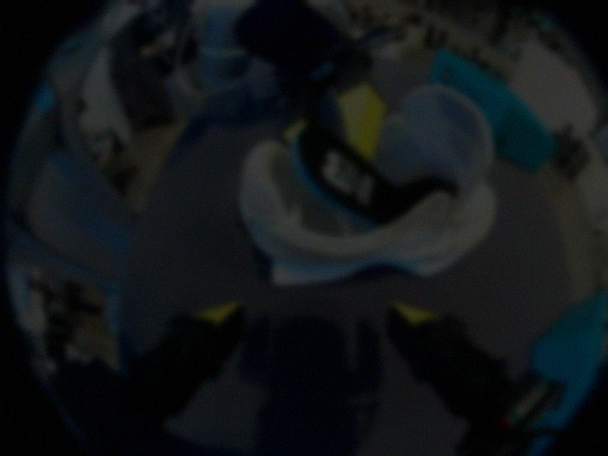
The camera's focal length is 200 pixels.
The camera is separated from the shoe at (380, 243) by 4.6 inches.
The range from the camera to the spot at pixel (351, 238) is 4.7 inches.
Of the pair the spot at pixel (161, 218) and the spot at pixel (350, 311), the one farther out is the spot at pixel (161, 218).
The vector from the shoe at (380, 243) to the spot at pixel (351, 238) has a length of 0.7 inches.
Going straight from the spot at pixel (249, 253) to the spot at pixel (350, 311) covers 4.7 inches.
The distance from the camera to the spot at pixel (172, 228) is 8.4 inches.
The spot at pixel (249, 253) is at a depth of 7.9 inches.
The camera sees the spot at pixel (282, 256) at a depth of 5.2 inches.
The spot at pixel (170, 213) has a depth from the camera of 8.8 inches.
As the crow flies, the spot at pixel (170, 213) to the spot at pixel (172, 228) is 1.1 inches.
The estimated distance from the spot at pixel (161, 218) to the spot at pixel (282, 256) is 8.5 inches.
